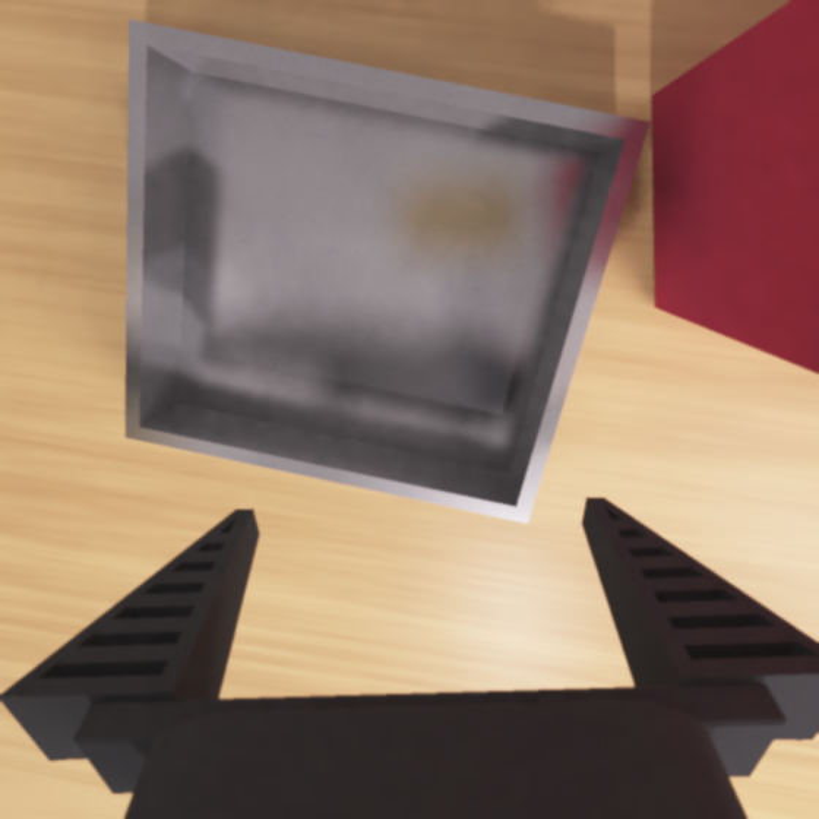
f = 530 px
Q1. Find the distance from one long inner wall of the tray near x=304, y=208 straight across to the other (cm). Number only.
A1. 9

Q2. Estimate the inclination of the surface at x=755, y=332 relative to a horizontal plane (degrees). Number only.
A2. 90

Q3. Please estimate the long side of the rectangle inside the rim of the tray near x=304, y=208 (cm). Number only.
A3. 11

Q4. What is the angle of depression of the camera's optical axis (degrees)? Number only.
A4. 70

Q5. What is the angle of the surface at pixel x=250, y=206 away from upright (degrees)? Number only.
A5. 90

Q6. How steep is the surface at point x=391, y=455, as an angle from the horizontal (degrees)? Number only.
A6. 89

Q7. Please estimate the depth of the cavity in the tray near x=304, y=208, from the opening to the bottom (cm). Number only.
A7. 2

